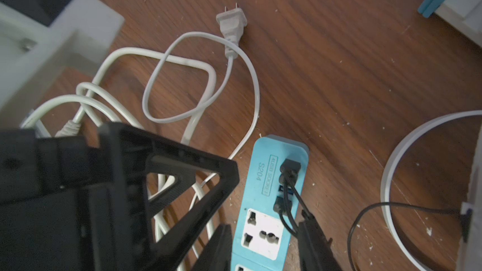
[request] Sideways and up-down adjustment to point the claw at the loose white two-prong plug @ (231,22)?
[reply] 28 mm to the left, then 89 mm up
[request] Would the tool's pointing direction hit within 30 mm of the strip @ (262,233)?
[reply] no
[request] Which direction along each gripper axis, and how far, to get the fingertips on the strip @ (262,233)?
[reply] 2 mm to the right, then 67 mm down, then 49 mm forward
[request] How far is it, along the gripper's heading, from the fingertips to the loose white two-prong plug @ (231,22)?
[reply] around 148 mm
